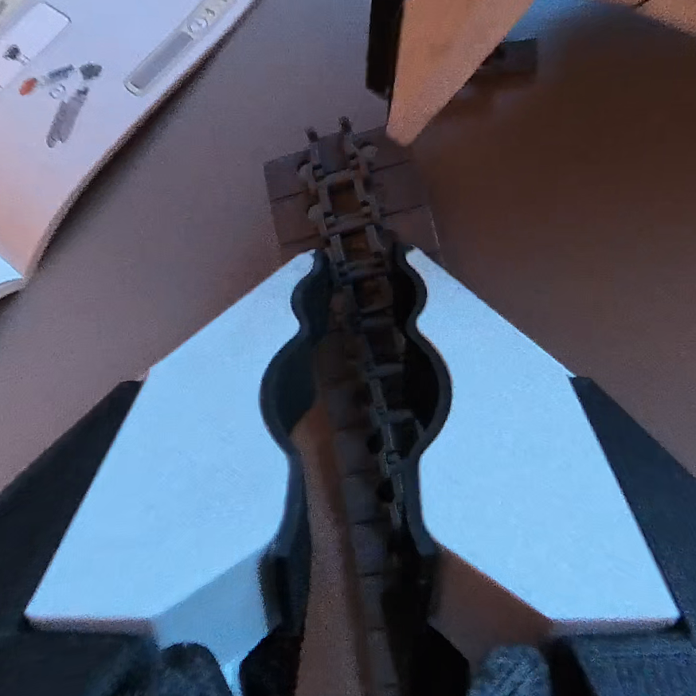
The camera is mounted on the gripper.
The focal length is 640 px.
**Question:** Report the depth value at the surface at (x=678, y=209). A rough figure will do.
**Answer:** 6 in.

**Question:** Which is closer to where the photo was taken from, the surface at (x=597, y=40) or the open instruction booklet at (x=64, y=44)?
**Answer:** The surface at (x=597, y=40).

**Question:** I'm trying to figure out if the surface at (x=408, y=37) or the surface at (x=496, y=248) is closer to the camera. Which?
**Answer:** The surface at (x=408, y=37).

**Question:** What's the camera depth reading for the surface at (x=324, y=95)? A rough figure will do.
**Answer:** 8 in.

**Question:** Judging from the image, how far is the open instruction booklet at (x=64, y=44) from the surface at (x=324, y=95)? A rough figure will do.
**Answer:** 4 in.

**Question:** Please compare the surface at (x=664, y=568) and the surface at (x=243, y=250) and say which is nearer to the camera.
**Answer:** The surface at (x=664, y=568).

